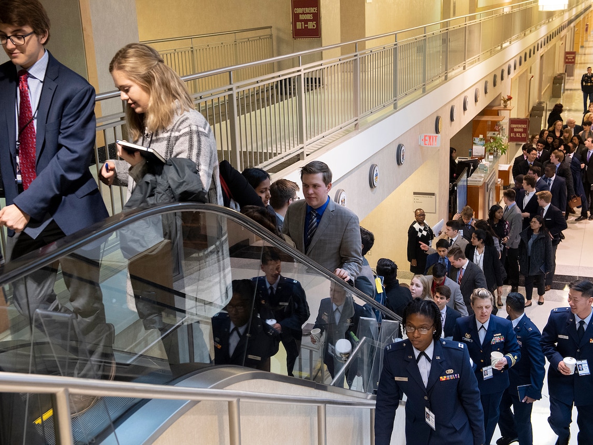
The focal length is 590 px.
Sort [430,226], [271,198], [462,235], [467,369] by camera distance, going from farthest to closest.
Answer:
[430,226]
[462,235]
[271,198]
[467,369]

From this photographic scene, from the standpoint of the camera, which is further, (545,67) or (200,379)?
(545,67)

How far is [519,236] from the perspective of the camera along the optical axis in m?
9.91

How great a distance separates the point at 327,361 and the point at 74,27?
172 inches

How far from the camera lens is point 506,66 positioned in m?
20.8

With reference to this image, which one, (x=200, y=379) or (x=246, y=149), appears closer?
(x=200, y=379)

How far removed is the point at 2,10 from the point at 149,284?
1230mm

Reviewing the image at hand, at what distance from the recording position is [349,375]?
4173 mm

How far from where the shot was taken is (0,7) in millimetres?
2297

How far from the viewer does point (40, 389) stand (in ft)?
4.23

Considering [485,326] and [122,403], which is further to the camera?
[485,326]

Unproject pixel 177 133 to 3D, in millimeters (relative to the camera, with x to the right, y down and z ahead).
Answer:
(-516, -385, 2561)

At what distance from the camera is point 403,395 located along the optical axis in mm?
4741

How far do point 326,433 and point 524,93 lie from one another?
26.6 m

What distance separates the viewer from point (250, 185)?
13.2 feet

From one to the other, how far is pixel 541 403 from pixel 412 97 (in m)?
6.31

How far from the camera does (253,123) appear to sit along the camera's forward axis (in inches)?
305

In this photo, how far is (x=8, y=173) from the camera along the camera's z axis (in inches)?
100

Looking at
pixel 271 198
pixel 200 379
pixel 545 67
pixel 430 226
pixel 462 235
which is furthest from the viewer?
pixel 545 67

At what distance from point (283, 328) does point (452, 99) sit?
12.1 m

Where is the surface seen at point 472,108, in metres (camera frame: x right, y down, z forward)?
(4.96, -3.21, 16.63)

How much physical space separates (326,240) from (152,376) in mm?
2309

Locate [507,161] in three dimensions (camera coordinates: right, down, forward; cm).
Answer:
(789, -226, 2212)
